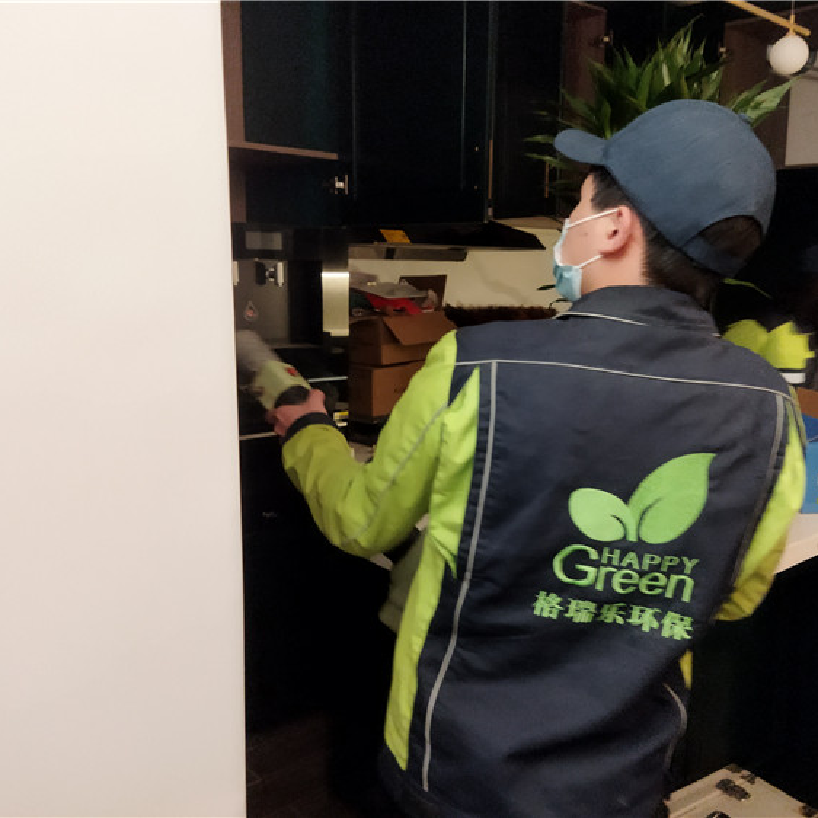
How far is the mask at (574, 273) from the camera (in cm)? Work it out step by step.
Edges: (611, 207), (571, 302)
Real span: about 12.1 cm
Span in the image = sqrt((611 - 571)^2 + (302 - 207)^2) = 103 px
Focal length: about 850 px
Depth = focal length * real span / span in the image = 850 * 12.1 / 103 = 99.9 cm
